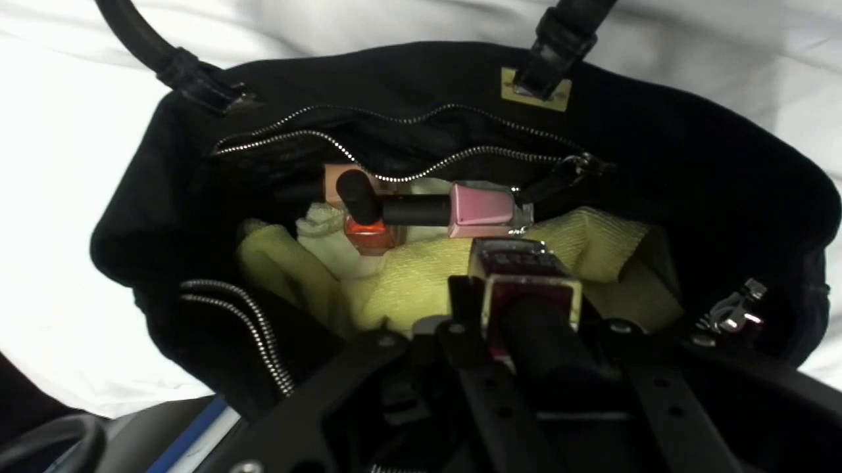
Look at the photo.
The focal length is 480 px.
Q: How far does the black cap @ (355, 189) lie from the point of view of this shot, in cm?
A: 24
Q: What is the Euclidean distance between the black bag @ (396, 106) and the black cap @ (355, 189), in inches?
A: 2
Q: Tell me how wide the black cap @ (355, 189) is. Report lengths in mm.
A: 16
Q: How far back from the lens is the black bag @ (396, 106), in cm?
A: 22
